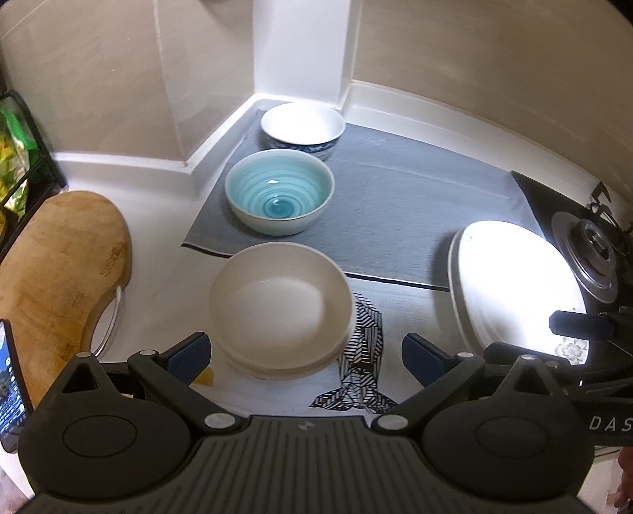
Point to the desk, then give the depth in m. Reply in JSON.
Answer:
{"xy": [158, 222], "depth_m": 0.333}

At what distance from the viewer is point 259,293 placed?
28.0cm

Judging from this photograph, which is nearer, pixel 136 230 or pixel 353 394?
pixel 353 394

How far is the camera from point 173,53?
0.214 m

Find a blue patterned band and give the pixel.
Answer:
(307, 149)

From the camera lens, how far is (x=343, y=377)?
0.242 meters

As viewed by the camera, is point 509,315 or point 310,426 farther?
point 509,315

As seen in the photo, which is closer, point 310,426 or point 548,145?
point 310,426

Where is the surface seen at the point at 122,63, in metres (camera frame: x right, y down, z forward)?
(-0.198, -0.213, 0.207)

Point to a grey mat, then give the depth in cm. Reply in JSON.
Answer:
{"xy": [396, 206], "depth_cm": 37.1}

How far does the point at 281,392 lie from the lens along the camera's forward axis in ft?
0.752

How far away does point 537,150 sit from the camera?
474 millimetres

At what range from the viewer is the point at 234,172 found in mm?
315

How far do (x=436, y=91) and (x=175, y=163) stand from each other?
0.499 m

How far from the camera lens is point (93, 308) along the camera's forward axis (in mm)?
245

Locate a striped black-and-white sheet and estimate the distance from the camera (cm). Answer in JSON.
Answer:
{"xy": [362, 356], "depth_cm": 25.4}

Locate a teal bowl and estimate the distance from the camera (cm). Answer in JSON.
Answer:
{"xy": [279, 196], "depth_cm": 35.8}

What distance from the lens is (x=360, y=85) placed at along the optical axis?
50.2 cm

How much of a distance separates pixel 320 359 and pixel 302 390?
4.9cm

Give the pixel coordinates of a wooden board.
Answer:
[52, 269]

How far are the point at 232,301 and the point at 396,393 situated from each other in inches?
6.78

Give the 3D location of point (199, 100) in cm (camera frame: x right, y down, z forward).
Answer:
(-13.2, -19.8, 29.7)
